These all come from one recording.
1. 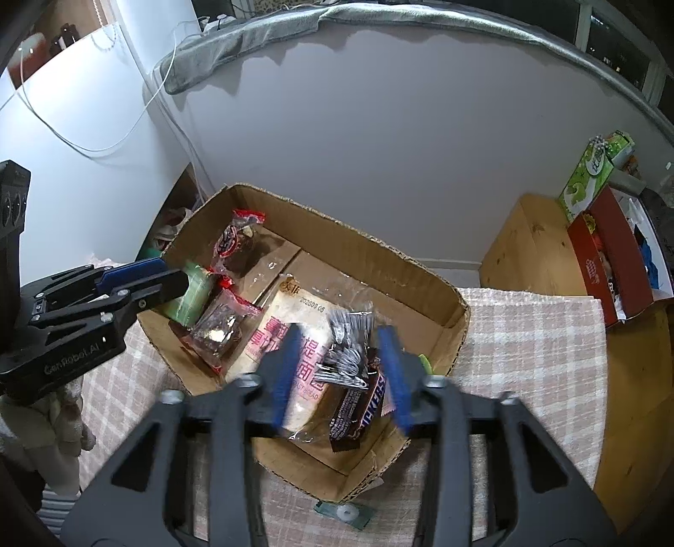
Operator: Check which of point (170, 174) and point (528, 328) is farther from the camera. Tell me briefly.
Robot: For point (170, 174) versus point (528, 328), the deeper object is point (170, 174).
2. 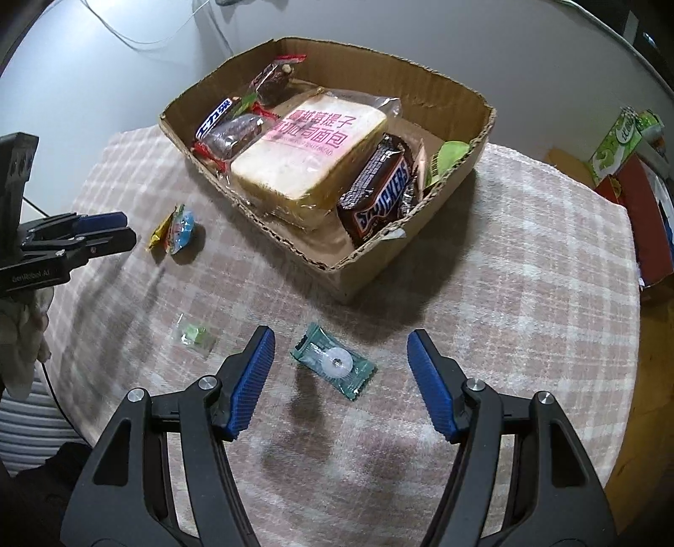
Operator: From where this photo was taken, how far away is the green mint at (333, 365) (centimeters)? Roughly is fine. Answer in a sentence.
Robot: The z-distance from the camera to the green mint at (333, 365) is 14 centimetres.
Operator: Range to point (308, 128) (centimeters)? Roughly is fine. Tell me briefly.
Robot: Point (308, 128) appears at a camera distance of 16 centimetres.
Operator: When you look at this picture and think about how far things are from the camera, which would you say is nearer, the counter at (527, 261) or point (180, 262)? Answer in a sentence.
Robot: Between the counter at (527, 261) and point (180, 262), the one more in the foreground is the counter at (527, 261).
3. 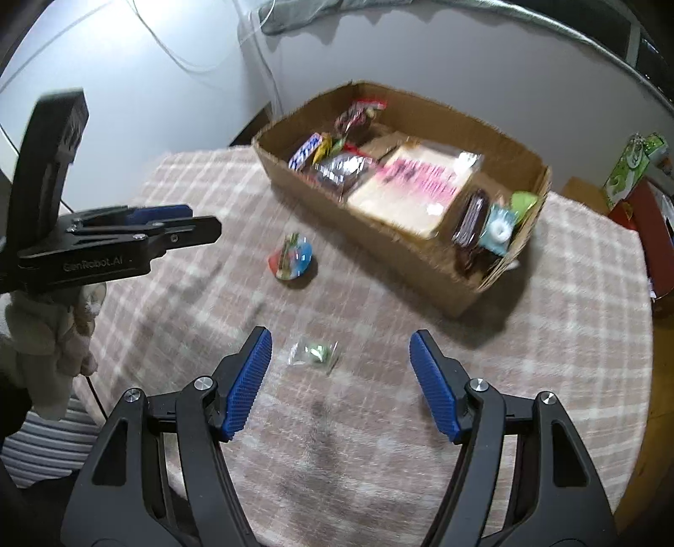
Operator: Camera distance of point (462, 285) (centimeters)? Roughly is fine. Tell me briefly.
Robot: The range from the camera to point (462, 285) is 14 centimetres.
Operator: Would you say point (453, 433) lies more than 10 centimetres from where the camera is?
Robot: no
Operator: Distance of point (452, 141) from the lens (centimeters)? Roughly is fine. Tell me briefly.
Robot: Point (452, 141) appears at a camera distance of 24 centimetres.
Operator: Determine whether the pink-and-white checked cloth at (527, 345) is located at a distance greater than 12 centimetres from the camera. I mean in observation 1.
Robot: yes
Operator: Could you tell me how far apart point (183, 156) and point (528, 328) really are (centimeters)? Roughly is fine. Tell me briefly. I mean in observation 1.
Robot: Going straight from point (183, 156) to point (528, 328) covers 85 centimetres.
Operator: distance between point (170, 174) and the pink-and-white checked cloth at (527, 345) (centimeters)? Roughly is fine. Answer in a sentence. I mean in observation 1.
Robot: The distance separating point (170, 174) and the pink-and-white checked cloth at (527, 345) is roughly 82 centimetres.
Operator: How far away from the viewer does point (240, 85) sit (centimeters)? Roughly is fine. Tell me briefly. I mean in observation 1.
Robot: The scene depth at point (240, 85) is 44 centimetres.
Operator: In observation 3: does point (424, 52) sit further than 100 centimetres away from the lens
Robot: no
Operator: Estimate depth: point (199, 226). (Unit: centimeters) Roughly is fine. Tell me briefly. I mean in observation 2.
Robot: Measured from the camera, point (199, 226) is 20 centimetres away.
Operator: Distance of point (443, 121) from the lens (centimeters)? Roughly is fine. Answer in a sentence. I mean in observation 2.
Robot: The estimated depth of point (443, 121) from the camera is 17 centimetres.
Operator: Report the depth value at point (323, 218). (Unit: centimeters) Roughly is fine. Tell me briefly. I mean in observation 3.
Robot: The distance from the camera to point (323, 218) is 25 centimetres.
